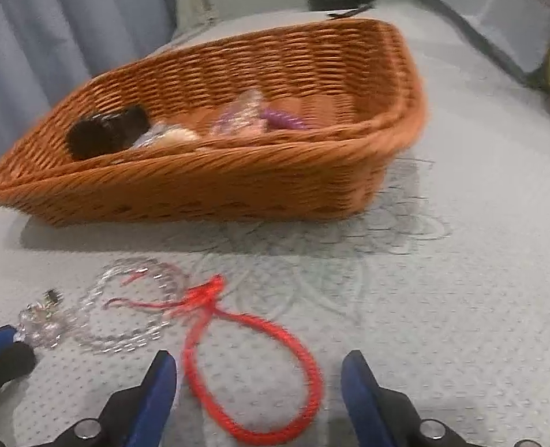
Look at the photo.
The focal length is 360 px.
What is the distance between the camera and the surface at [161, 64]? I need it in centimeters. about 28.9 centimeters
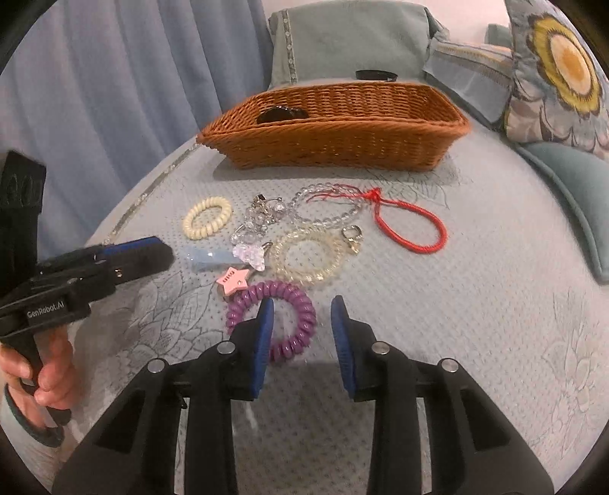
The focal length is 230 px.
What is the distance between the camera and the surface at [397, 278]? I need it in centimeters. about 13.9 centimeters
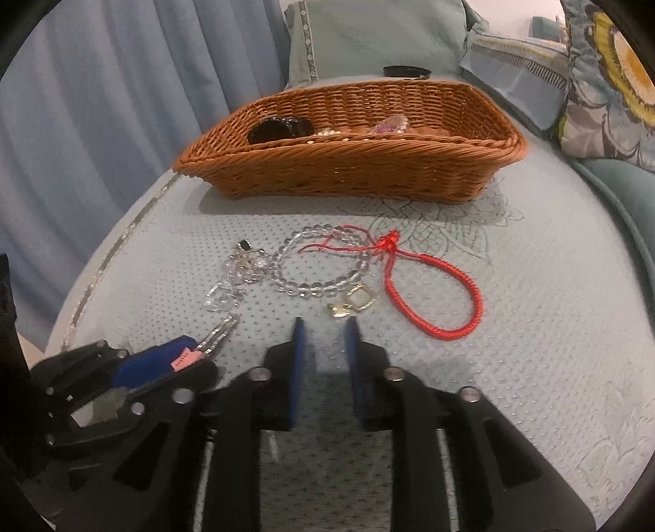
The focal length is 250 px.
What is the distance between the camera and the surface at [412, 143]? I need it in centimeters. about 11.9 centimeters
